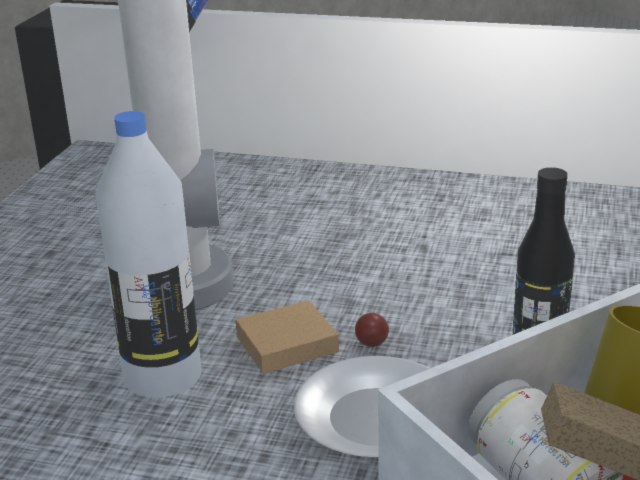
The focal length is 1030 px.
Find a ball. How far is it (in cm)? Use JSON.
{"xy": [371, 329], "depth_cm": 117.8}
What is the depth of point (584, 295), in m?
1.29
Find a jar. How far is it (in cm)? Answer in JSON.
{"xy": [524, 438], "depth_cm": 90.7}
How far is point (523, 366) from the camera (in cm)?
100.9
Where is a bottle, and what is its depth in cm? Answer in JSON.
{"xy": [545, 257], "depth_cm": 107.8}
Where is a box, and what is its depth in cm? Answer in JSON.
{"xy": [286, 336], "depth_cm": 118.2}
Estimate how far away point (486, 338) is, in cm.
121.0
